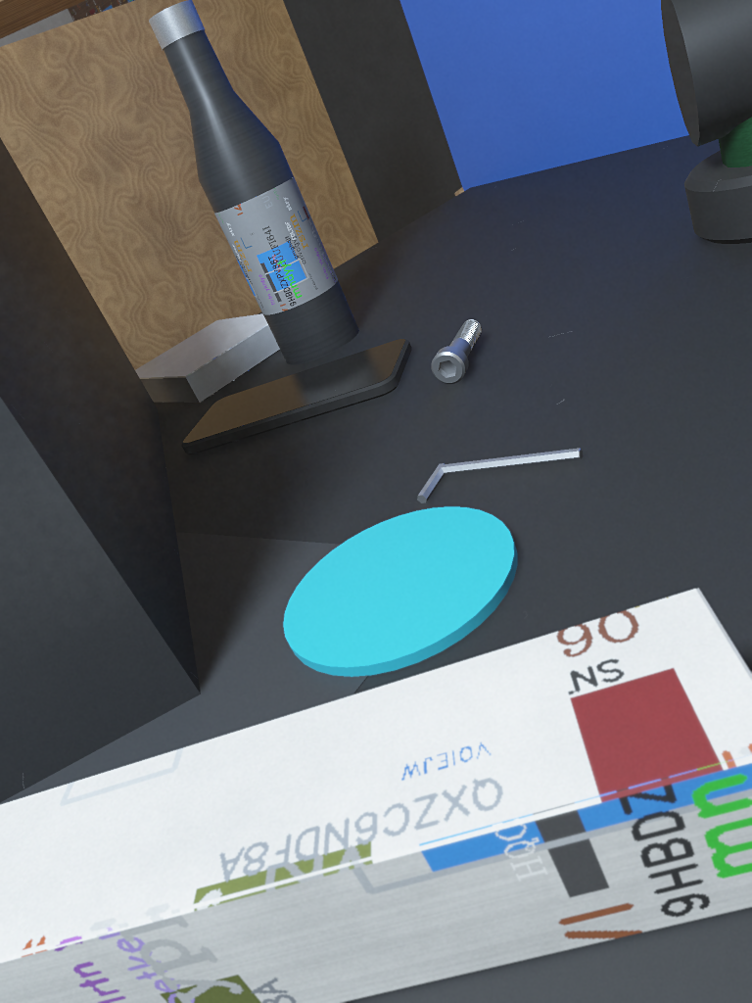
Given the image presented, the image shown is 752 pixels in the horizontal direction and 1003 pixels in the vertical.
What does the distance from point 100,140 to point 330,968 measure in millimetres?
952

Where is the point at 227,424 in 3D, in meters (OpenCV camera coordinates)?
(-0.092, -0.048, 0.491)

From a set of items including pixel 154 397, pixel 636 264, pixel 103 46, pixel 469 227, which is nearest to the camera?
pixel 636 264

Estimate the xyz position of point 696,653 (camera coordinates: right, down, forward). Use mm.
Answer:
(60, 29, 148)

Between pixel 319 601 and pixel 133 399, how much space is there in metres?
0.285

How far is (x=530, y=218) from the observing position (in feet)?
2.215

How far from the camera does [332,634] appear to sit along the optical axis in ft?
0.859

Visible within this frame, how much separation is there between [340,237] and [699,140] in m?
0.745

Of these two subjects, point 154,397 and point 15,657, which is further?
point 154,397

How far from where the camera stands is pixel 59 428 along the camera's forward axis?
268mm

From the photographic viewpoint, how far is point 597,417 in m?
0.326

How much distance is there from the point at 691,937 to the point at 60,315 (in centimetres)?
37.1

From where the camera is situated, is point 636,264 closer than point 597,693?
No

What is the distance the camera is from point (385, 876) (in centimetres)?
14.0

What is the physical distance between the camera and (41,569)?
239 millimetres

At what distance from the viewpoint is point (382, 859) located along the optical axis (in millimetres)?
138

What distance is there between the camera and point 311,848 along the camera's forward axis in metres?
0.145
